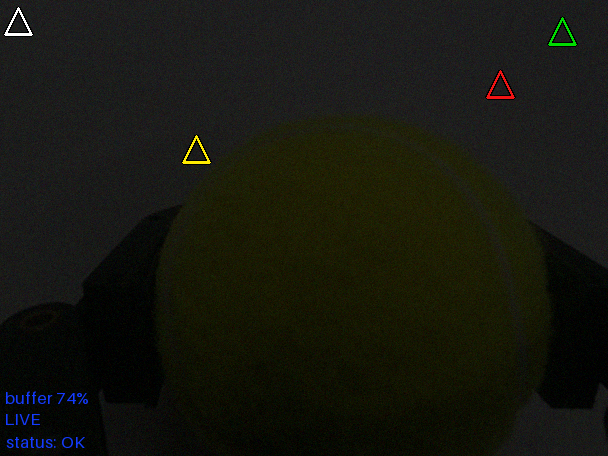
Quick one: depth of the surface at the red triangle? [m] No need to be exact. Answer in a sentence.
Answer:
The z-distance from the camera to the surface at the red triangle is 0.17 metres.
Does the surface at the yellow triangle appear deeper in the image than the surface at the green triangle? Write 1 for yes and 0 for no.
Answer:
0
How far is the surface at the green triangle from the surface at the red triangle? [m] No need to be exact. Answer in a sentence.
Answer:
The Euclidean distance from the surface at the green triangle to the surface at the red triangle measures 0.05 metres.
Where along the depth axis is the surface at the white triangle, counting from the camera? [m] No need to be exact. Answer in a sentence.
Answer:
Seen from the camera, the surface at the white triangle lies at a depth of 0.13 metres.
